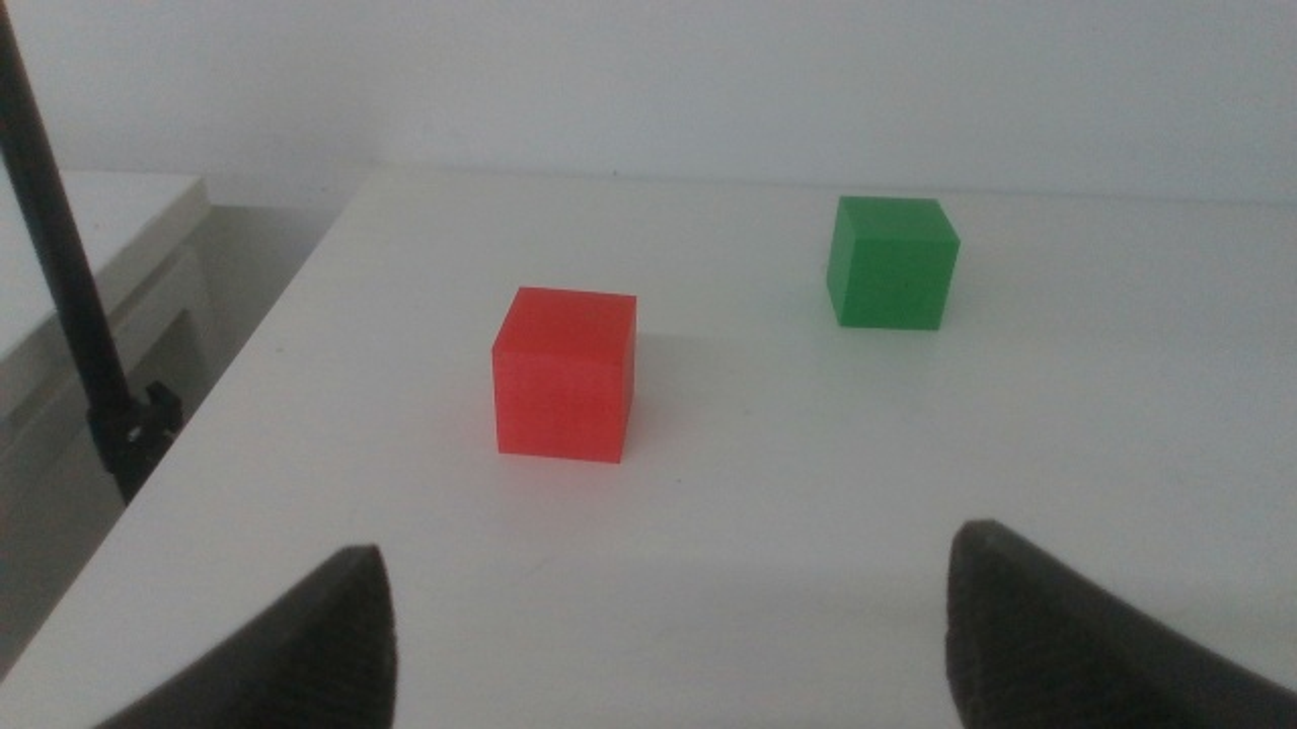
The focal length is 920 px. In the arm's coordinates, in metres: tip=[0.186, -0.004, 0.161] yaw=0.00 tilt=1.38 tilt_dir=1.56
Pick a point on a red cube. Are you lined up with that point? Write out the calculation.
Red cube: at (564, 373)
Where the gripper would land, going straight down: below the picture
Offset right in the picture ≈ -0.030 m
Offset up in the picture ≈ 0.217 m
Picture right, in the arm's axes = (cos(yaw), sin(yaw)) = (cos(0.00), sin(0.00)) = (1.000, 0.000)
Picture up, in the arm's axes = (-sin(yaw), cos(yaw)) = (0.000, 1.000)
Move = offset right × picture right + offset up × picture up = -0.030 × (1.000, 0.000) + 0.217 × (0.000, 1.000) = (-0.030, 0.217) m
Goal = tip + move = (0.186, -0.004) + (-0.030, 0.217) = (0.156, 0.213) m
Distance to move = √((-0.030)² + 0.217²) = 0.219 m
Lined up (within 0.02 m)? 0.219 ≥ 0.02, so no
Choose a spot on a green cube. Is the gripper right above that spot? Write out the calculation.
Green cube: at (890, 258)
Where the gripper would land, going straight down: below the picture
Offset right in the picture ≈ 0.123 m
Offset up in the picture ≈ 0.329 m
Picture right, in the arm's axes = (cos(yaw), sin(yaw)) = (cos(0.00), sin(0.00)) = (1.000, 0.000)
Picture up, in the arm's axes = (-sin(yaw), cos(yaw)) = (0.000, 1.000)
Move = offset right × picture right + offset up × picture up = 0.123 × (1.000, 0.000) + 0.329 × (0.000, 1.000) = (0.123, 0.329) m
Goal = tip + move = (0.186, -0.004) + (0.123, 0.329) = (0.309, 0.325) m
Distance to move = √(0.123² + 0.329²) = 0.351 m
Lined up (within 0.02 m)? 0.351 ≥ 0.02, so no
